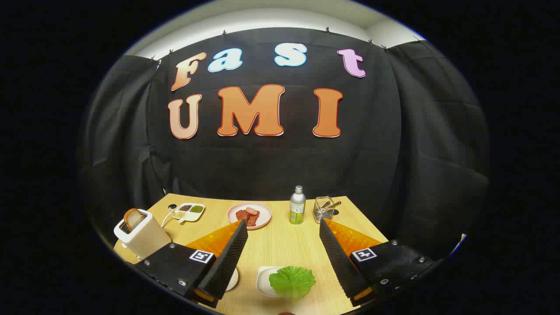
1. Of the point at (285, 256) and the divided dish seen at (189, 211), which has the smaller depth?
the point at (285, 256)
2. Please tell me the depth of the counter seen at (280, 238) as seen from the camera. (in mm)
approx. 485 mm
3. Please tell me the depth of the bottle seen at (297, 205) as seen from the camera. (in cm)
approx. 54.2 cm
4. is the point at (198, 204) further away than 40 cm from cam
yes
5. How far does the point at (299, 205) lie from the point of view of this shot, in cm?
approx. 54.2 cm
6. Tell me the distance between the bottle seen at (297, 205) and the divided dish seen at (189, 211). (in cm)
approx. 55.4 cm
